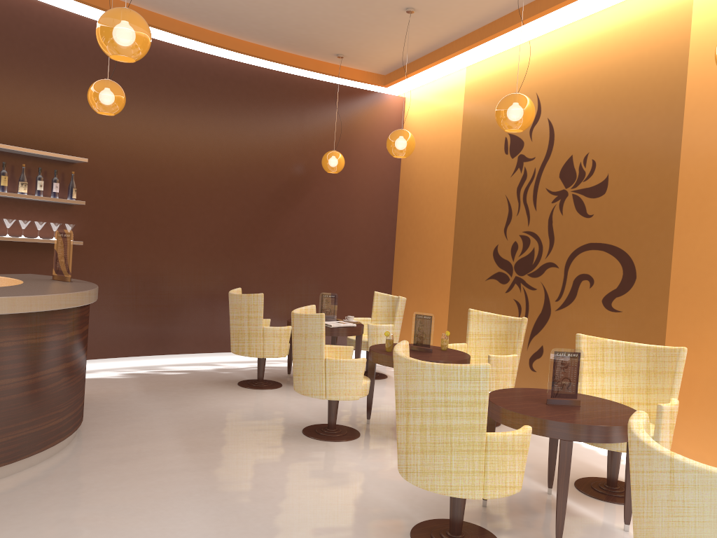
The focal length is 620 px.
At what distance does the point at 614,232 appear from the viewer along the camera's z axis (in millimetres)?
5449

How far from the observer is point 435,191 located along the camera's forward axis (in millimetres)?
8155

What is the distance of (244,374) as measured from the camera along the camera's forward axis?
23.6 ft

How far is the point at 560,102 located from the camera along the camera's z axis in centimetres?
614

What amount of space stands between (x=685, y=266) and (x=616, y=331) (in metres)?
0.85

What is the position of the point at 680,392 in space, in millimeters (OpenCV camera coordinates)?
(2484, 952, 4783)

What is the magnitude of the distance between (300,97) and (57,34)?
118 inches

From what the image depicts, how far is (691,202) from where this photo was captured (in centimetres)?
479

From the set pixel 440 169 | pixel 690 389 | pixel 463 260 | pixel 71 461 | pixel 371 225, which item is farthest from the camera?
pixel 371 225

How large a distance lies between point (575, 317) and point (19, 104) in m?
5.80

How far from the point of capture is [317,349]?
15.6ft

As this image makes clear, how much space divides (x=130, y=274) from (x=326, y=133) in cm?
322

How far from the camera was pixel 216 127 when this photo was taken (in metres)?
7.72

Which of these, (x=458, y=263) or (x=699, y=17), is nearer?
(x=699, y=17)

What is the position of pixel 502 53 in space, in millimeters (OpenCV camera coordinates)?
(1628, -2436, 7026)

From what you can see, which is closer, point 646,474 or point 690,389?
point 646,474

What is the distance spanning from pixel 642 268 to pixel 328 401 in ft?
9.25

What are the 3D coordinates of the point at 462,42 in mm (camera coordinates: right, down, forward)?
(1169, -2546, 6979)

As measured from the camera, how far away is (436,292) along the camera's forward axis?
8.01 m

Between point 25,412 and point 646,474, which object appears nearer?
point 646,474

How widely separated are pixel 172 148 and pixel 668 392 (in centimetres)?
583

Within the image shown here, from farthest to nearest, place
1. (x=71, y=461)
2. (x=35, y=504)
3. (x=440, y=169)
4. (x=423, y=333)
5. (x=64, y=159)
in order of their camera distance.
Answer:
(x=440, y=169) > (x=64, y=159) > (x=423, y=333) > (x=71, y=461) > (x=35, y=504)
